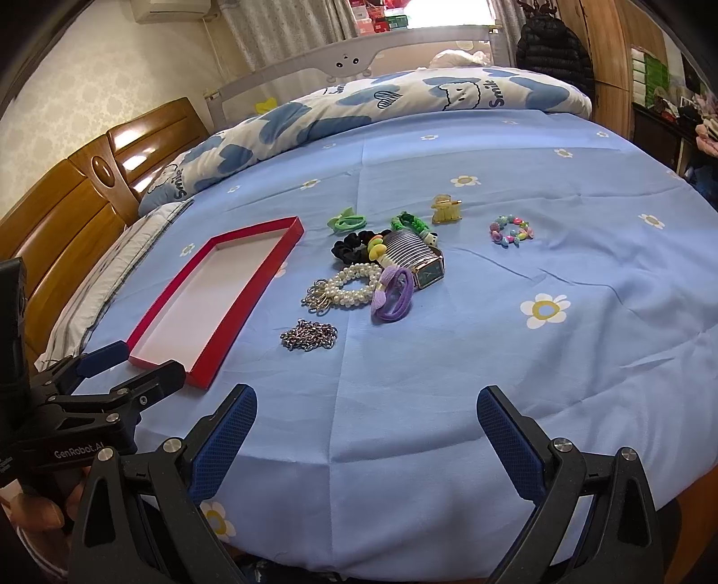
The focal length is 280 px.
Taking depth into account, the surface at <222, 458> and the surface at <186, 180> are 115 centimetres apart.
Taking depth into account, the surface at <264, 342> and the surface at <419, 125> are 81 centimetres apart.
Taking depth into account, the surface at <545, 200> and the surface at <130, 289> are 88 centimetres apart.
Comparing the surface at <419, 125> and the surface at <545, 200>, the smaller distance from the camera belongs to the surface at <545, 200>.
